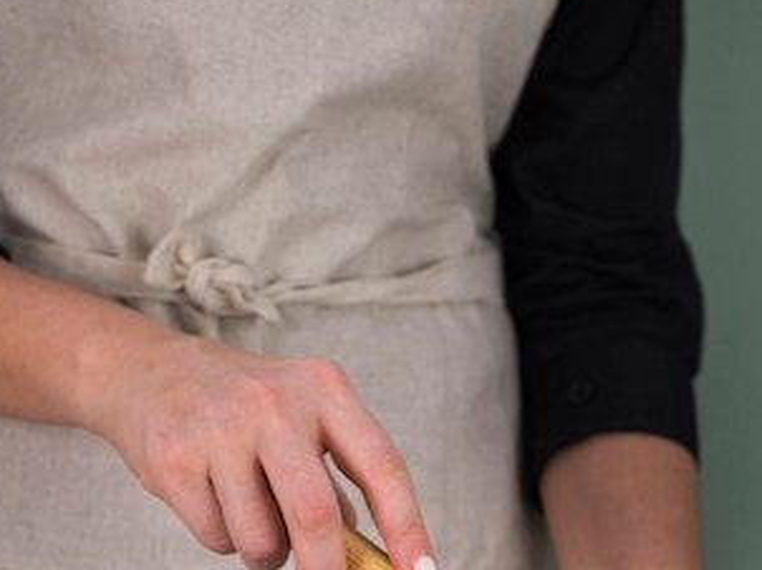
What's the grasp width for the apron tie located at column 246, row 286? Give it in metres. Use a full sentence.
The apron tie located at column 246, row 286 has a width of 0.024 m.
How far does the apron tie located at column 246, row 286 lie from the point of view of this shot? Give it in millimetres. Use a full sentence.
The apron tie located at column 246, row 286 lies at roughly 1826 mm from the camera.
